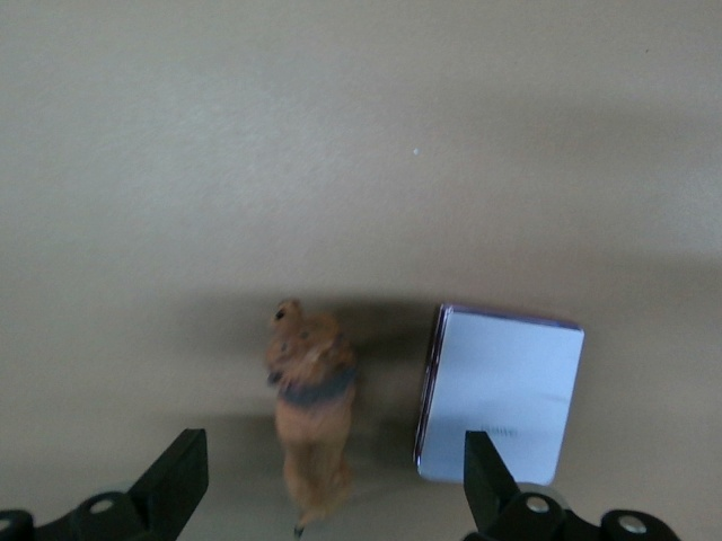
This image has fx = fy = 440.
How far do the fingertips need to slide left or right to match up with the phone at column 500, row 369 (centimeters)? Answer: That's 7.7 centimeters to the right.
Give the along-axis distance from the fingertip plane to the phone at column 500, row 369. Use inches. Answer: Approximately 2.1 inches.
